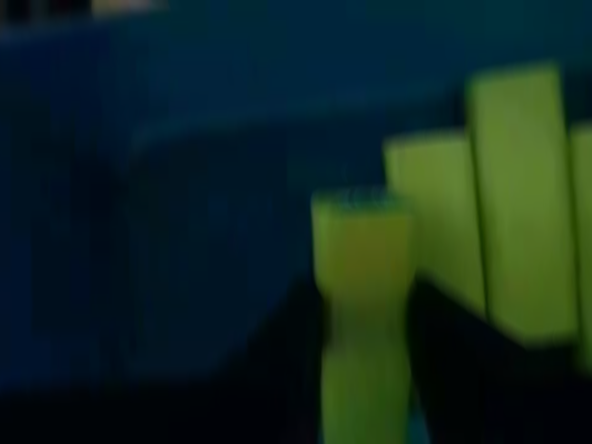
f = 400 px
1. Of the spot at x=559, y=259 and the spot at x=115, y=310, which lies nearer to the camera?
The spot at x=559, y=259
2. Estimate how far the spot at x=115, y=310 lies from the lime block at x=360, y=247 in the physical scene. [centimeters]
8.7 cm
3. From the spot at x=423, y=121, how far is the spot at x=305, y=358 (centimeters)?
7.4 cm
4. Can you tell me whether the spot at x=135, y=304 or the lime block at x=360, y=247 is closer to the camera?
The lime block at x=360, y=247
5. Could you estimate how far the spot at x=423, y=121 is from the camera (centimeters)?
10.8 cm
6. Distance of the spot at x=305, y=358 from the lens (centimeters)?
6.4 cm
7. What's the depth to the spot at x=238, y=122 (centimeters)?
12.0 cm
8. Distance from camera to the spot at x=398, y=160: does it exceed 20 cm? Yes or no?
No
